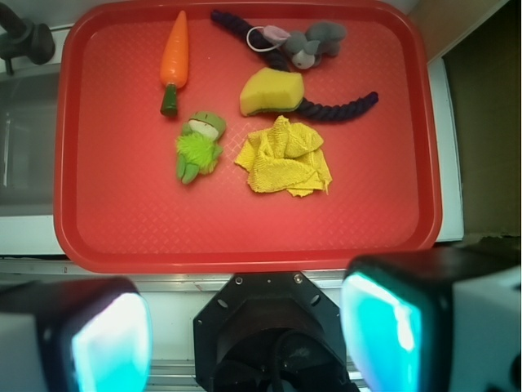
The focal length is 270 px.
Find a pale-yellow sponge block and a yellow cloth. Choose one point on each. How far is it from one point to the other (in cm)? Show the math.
Pale-yellow sponge block: at (271, 91), depth ≈ 24.9 cm
Yellow cloth: at (285, 158), depth ≈ 26.8 cm
Difference in the image plane ≈ 6.2 cm
Depth difference = 26.8 - 24.9 = 1.9 cm
Distance = sqrt(difference in the image plane^2 + depth difference^2) = sqrt(6.2^2 + 1.9^2) = 6.5 cm
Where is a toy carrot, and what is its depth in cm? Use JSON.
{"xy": [174, 56], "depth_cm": 26.8}
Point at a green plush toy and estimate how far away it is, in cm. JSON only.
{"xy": [197, 147], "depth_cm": 25.4}
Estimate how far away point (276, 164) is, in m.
0.253
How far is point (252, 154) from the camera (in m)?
0.279
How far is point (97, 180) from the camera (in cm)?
28.2
